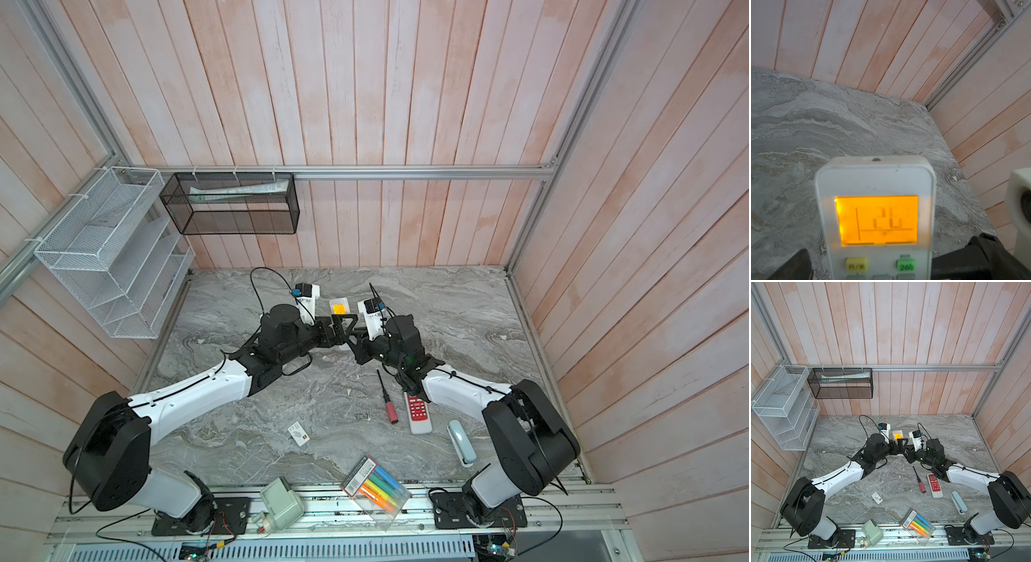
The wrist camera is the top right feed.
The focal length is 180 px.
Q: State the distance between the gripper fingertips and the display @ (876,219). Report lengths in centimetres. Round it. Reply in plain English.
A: Approximately 3 cm.
